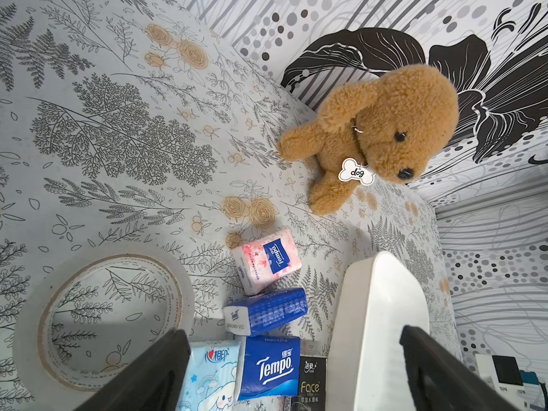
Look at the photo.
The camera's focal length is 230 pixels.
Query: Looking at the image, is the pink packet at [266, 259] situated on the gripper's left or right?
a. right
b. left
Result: b
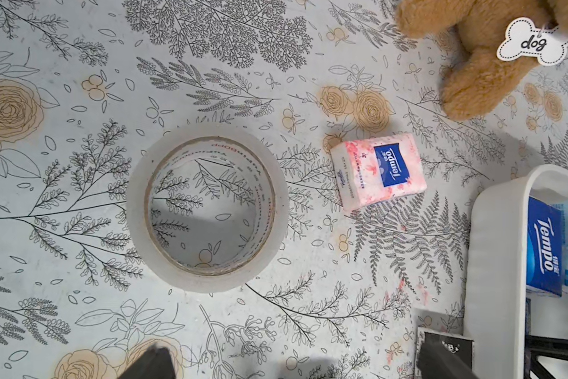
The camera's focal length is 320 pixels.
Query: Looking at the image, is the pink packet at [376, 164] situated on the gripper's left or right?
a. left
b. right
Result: b
